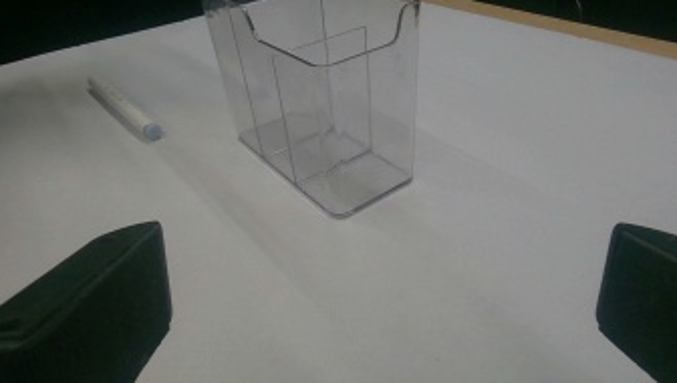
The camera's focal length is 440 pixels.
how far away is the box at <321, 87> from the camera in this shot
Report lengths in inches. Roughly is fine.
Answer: 8 in or so.
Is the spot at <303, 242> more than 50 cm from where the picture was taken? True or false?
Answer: False.
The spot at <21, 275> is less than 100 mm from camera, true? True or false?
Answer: False.
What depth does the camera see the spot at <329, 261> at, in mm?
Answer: Maybe 215 mm.
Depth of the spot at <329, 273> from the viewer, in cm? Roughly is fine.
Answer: The camera is 21 cm from the spot at <329, 273>.
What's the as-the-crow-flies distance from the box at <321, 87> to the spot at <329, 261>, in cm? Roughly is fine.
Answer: Straight line: 8 cm.
